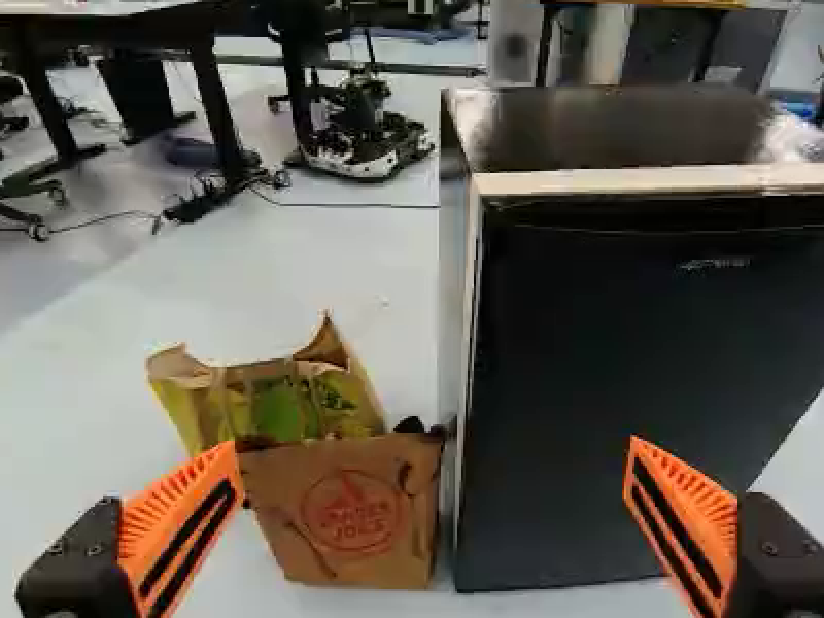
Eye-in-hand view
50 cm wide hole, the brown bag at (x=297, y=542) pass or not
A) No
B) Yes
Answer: B) Yes
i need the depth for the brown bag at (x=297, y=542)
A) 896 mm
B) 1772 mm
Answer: A) 896 mm
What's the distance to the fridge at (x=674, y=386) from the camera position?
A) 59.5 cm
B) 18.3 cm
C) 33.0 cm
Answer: A) 59.5 cm
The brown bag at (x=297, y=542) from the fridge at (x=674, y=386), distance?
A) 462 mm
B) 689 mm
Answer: B) 689 mm
